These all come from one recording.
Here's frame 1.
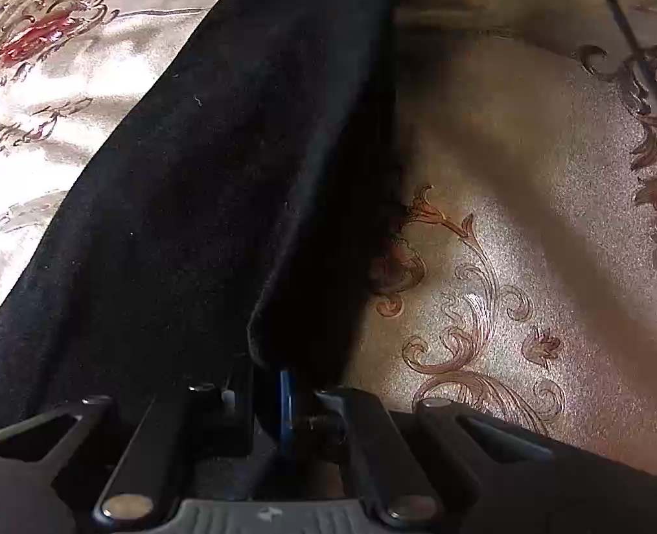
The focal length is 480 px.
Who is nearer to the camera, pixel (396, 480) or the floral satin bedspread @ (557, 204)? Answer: pixel (396, 480)
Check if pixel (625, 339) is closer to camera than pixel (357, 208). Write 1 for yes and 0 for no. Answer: 1
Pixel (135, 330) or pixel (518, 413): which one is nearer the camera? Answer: pixel (518, 413)
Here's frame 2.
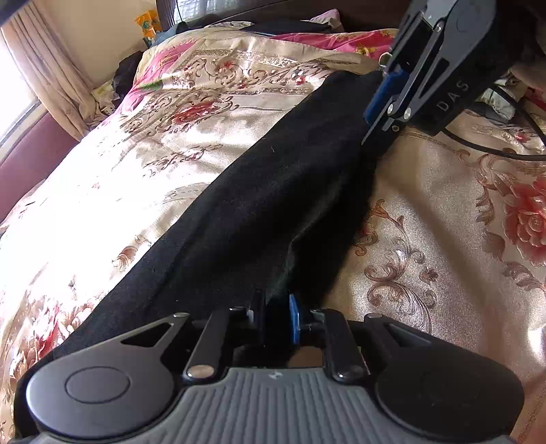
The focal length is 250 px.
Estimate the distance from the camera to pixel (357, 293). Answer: approximately 161 millimeters
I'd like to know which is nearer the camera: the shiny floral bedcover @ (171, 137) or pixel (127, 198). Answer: pixel (127, 198)
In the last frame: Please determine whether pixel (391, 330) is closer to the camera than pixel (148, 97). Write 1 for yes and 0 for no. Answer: 1
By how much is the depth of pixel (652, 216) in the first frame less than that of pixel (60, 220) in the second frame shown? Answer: 228 millimeters
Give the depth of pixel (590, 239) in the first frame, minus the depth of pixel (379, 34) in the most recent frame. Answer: -214 millimeters
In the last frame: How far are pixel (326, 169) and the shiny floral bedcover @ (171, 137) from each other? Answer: approximately 357 millimeters
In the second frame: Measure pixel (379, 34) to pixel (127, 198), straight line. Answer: approximately 568 millimeters
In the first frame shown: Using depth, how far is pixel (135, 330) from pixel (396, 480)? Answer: approximately 115 millimeters
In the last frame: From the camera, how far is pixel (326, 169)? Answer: approximately 196 millimeters
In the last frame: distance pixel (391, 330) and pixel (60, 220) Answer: approximately 573 millimeters
